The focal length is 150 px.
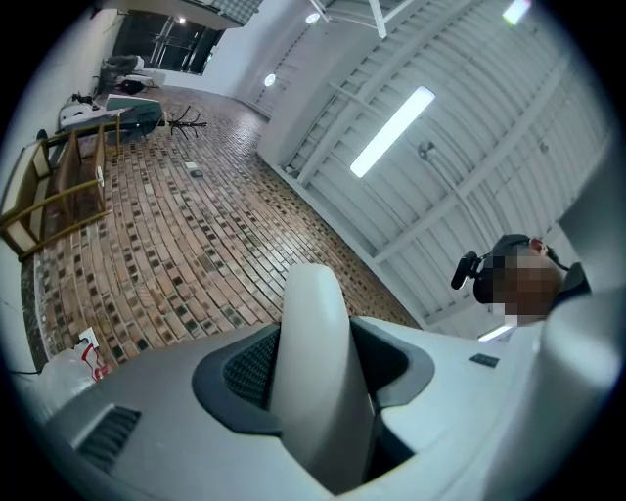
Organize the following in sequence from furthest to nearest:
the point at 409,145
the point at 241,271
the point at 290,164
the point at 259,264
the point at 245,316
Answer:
the point at 290,164, the point at 409,145, the point at 259,264, the point at 241,271, the point at 245,316

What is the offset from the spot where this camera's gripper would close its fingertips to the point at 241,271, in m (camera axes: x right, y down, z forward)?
(-0.442, 0.082, 0.705)

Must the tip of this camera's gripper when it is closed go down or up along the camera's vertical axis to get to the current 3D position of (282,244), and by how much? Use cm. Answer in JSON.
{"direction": "up", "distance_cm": 9.0}

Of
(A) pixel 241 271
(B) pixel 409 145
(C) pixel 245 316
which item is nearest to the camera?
(C) pixel 245 316

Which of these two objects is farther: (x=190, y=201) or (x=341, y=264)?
(x=341, y=264)

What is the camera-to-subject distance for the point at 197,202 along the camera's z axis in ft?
2.816

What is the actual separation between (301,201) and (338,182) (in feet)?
2.032

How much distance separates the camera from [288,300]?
11.3 cm

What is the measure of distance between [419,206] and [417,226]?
0.846ft

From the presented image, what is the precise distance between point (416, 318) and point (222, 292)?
7.736 ft

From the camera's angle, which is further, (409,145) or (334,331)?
(409,145)

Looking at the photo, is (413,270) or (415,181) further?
(413,270)

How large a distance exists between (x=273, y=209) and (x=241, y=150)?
3.755 feet

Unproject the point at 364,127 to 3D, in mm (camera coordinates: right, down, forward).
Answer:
(613, -1494, 1467)

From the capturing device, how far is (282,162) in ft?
6.354

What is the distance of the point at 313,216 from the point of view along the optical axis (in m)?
1.660

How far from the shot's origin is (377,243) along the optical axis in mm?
2008

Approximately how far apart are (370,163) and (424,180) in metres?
0.735

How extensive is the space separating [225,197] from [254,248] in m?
0.520

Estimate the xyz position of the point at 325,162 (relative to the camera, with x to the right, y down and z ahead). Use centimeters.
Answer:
(14.9, -119.8, 188.4)

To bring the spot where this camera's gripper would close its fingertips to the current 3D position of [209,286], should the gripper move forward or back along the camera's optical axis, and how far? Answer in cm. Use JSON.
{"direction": "forward", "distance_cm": 54.9}

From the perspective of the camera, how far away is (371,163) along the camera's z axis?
1.315 metres

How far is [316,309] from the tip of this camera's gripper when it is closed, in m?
0.012

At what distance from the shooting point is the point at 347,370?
8.0 cm

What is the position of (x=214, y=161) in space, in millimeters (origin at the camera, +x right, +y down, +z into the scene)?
(-1003, -875, 1192)

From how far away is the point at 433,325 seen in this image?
170.6cm

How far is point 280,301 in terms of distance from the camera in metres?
0.856
